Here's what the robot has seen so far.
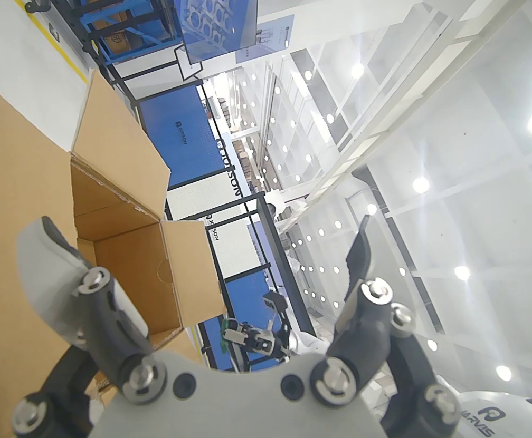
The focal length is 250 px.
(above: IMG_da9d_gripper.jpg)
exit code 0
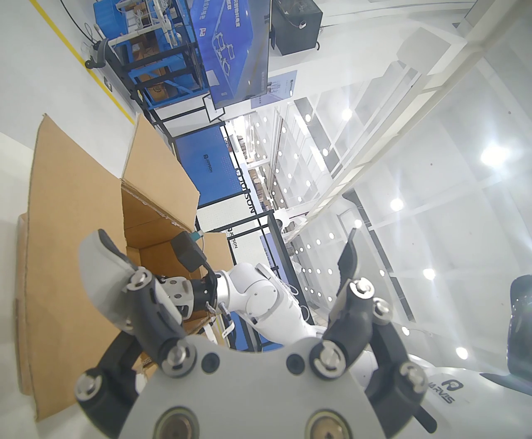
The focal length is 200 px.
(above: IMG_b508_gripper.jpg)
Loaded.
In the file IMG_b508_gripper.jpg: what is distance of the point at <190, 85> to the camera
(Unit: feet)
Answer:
8.8 feet
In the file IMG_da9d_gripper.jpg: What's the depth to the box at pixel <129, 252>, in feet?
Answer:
1.7 feet
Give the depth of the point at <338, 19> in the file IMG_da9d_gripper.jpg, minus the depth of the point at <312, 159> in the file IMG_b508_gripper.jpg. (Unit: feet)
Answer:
-7.7 feet
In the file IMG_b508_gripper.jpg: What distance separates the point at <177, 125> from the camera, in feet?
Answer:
11.3 feet
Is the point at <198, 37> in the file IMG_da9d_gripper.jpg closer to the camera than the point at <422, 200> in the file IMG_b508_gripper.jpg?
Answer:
Yes
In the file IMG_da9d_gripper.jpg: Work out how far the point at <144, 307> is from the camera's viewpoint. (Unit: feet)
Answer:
1.6 feet
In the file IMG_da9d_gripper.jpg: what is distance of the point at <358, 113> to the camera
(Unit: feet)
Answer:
16.2 feet
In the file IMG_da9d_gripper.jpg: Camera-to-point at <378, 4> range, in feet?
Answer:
10.9 feet
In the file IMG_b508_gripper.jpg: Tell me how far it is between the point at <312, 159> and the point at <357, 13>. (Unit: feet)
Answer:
10.3 feet
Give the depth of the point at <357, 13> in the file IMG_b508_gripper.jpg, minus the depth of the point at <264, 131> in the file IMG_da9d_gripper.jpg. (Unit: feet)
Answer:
-10.6 feet
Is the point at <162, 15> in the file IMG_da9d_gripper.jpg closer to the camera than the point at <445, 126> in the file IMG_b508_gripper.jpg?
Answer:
Yes
